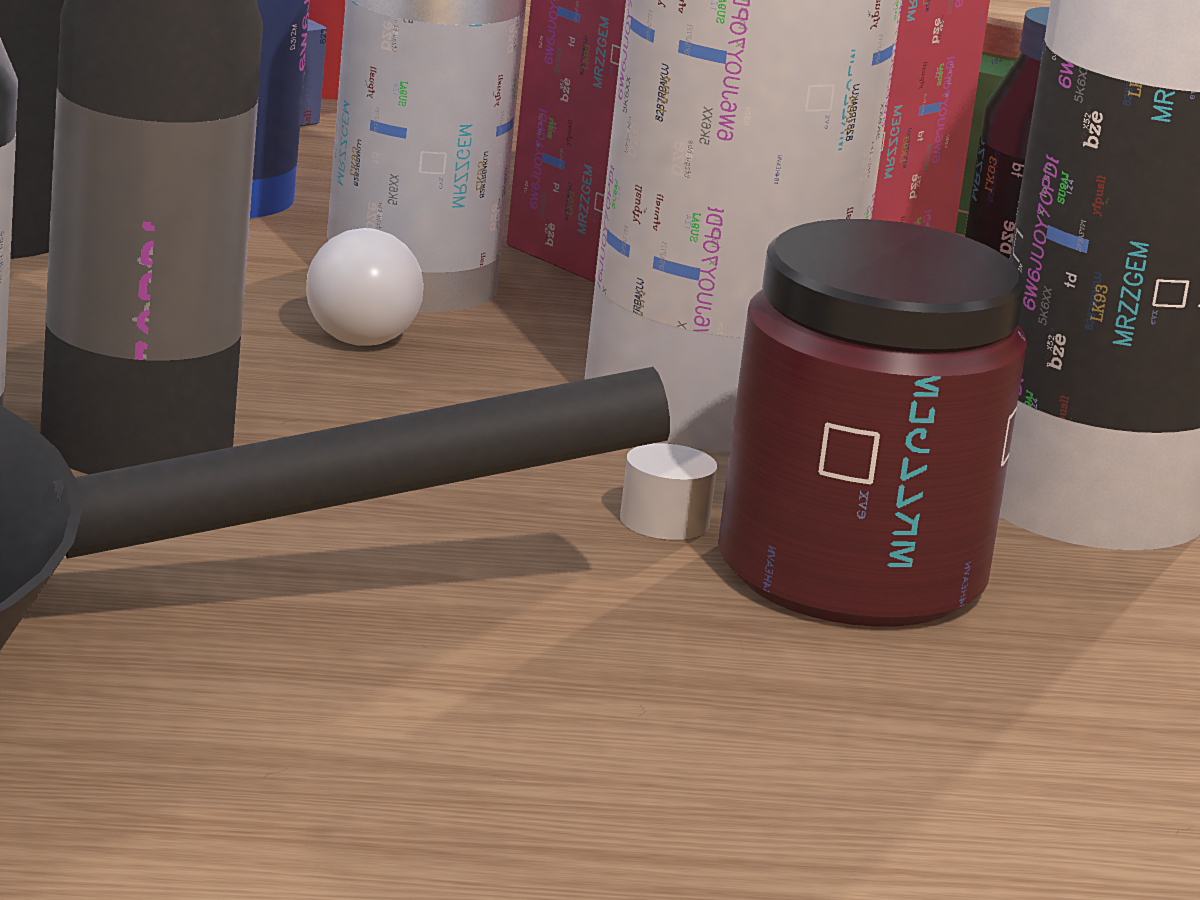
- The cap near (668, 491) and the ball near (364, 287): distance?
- about 6.3 inches
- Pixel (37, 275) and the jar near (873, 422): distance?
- about 14.2 inches
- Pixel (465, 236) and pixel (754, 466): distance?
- about 9.3 inches
